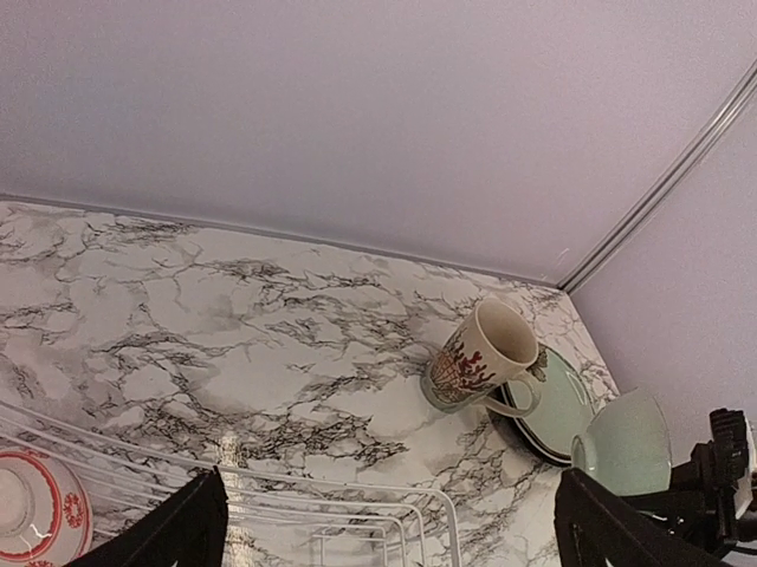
Relative to the TCP, is the mug at (479,341) off to the right? True or false?

true

fingertips to the mug at (479,341), forward component along the approach axis only? (Unit: centimetres) Roughly is fine.

29 cm

What's the lateral misalignment of the rack at (288,519) relative to the jaws? (Unit: centimetres) Roughly is fine.

9 cm to the left

In the approach direction, what's the distance between the fingertips and the rack at (288,519)? (Unit: centimetres) Roughly is fine.

14 cm

